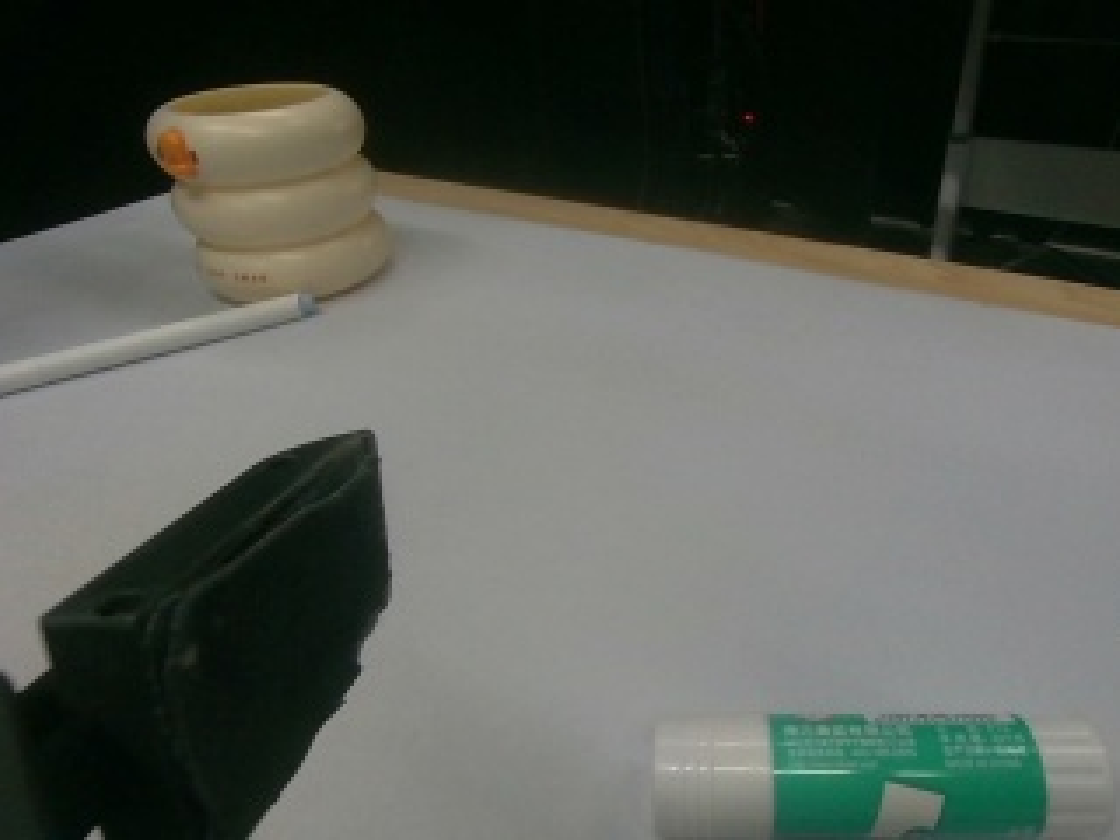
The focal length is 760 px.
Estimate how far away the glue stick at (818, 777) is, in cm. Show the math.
Physical size ≈ 9.6 cm
Edge pixels: (656, 777), (1111, 777)
Apparent size = 1111 - 656 = 455 px
Depth = focal length · physical size / apparent size = 760 · 9.6 / 455 = 16.0 cm
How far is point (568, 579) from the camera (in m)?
0.24
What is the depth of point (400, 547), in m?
0.25
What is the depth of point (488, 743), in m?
0.19
